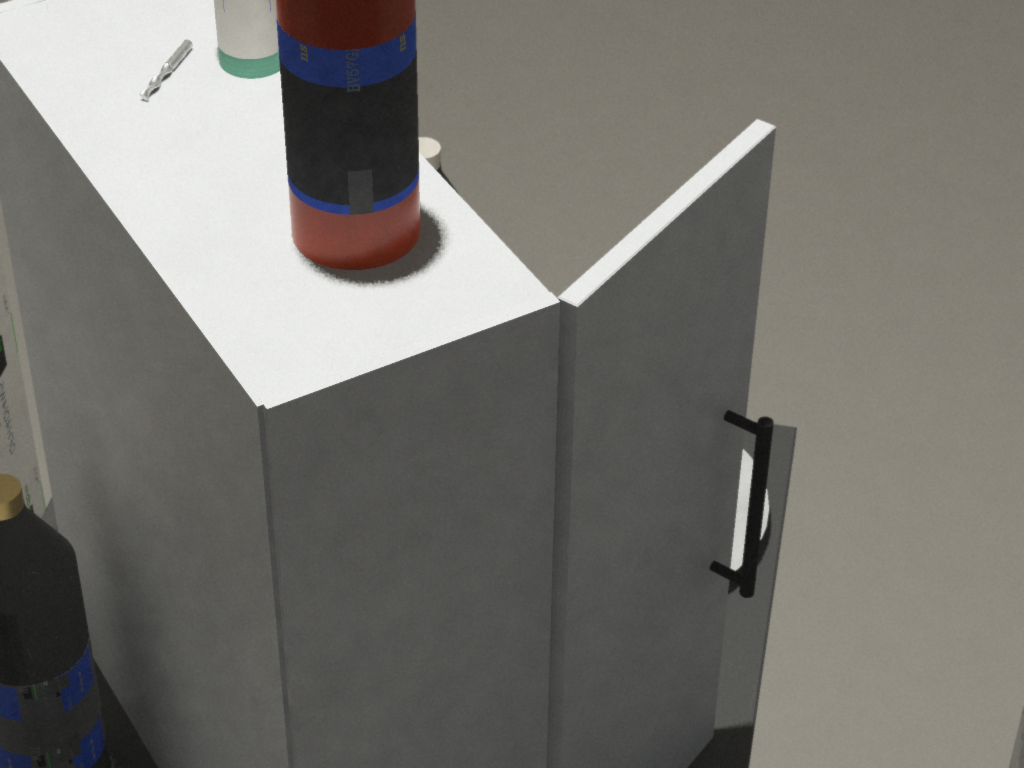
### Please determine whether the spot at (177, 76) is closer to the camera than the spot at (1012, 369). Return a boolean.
true

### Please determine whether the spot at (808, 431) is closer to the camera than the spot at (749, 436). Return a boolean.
false

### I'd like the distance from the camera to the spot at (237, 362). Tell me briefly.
Around 1.26 m.

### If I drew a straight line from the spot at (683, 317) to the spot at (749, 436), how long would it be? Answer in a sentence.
The distance is about 0.68 m.

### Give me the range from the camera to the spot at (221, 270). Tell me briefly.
Close to 1.32 m.

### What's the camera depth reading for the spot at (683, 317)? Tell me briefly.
Close to 1.43 m.

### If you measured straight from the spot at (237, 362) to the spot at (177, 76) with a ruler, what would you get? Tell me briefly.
Best guess: 0.29 m.

